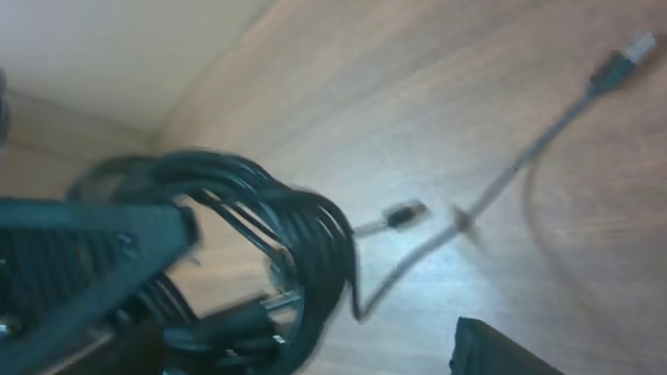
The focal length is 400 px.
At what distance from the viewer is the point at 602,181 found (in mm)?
212

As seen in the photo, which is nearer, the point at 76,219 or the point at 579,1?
the point at 76,219

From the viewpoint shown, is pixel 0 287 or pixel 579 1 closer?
pixel 0 287

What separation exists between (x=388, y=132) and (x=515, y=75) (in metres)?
0.108

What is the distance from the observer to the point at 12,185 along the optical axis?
0.762 metres

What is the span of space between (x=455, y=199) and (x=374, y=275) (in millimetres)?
89

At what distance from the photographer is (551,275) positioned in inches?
8.67

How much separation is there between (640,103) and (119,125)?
0.970 m

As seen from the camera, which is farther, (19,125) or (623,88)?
(19,125)

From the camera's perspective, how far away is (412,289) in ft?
0.939

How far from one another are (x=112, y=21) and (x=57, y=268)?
2.050 ft

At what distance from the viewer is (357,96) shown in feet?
1.252

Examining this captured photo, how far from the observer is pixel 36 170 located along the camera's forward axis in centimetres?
79.1

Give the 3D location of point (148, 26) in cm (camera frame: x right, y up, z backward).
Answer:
(-29.5, 25.8, -62.1)

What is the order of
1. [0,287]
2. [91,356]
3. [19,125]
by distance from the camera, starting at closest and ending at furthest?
[91,356], [0,287], [19,125]

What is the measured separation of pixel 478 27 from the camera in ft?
0.958

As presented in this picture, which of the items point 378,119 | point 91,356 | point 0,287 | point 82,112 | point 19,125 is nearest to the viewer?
point 91,356

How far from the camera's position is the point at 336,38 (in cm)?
42.9

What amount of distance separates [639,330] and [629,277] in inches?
0.94

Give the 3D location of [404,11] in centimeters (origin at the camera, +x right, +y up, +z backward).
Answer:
(6.2, 15.6, -35.6)

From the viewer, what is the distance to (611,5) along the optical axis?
0.228 metres

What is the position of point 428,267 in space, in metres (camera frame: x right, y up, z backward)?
(0.066, -0.056, -0.279)

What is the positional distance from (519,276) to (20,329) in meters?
0.235
